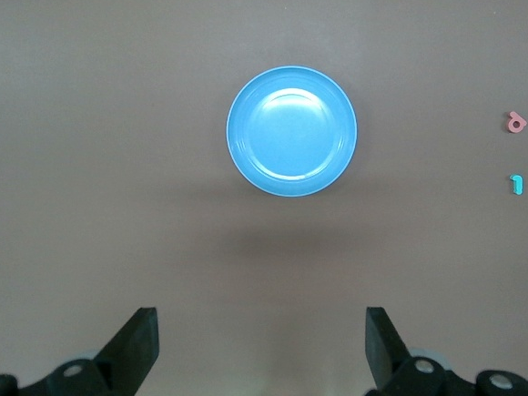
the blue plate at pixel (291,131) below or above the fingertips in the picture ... above
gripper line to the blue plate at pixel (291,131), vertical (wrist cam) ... up: 4.2 in
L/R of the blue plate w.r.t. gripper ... right
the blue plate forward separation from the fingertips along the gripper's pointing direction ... 15.5 in
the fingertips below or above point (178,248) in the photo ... below
